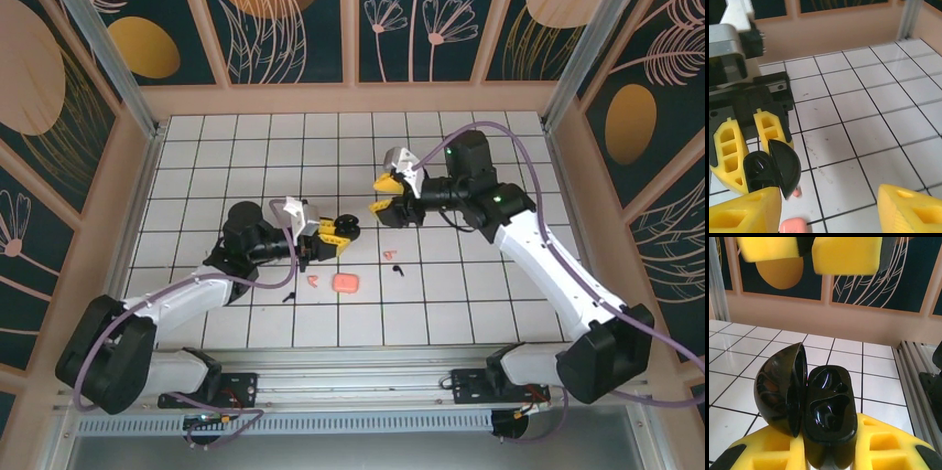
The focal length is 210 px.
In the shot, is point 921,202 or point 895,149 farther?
point 895,149

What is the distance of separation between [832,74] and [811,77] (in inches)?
2.61

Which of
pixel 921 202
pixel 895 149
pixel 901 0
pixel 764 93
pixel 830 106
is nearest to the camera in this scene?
pixel 921 202

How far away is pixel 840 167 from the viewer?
0.422 meters

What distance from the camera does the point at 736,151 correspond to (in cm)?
16.5

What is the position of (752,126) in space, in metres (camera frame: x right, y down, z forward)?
(-0.070, 0.009, 0.199)

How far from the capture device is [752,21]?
0.152 metres

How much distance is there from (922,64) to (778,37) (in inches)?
18.81

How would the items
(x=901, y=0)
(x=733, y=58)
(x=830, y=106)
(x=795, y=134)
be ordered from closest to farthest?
(x=733, y=58)
(x=795, y=134)
(x=830, y=106)
(x=901, y=0)

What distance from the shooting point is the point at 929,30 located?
2.339ft

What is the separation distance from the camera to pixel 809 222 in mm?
352

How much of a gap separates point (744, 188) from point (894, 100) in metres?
0.474

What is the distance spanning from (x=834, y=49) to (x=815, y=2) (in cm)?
17.8

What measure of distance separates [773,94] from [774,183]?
0.308 ft

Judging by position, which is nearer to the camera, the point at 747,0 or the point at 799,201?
the point at 747,0

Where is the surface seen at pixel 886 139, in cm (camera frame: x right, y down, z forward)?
(13.7, 5.1, 46.6)

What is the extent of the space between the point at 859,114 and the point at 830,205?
234 mm

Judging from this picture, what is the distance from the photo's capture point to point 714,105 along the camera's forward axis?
18.0 cm

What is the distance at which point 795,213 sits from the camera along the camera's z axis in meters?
0.362

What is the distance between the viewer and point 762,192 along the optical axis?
0.268 feet

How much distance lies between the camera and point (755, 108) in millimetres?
179

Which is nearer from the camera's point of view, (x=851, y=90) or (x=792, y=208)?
(x=792, y=208)

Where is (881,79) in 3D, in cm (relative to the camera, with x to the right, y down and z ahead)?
(16.2, -10.7, 60.8)
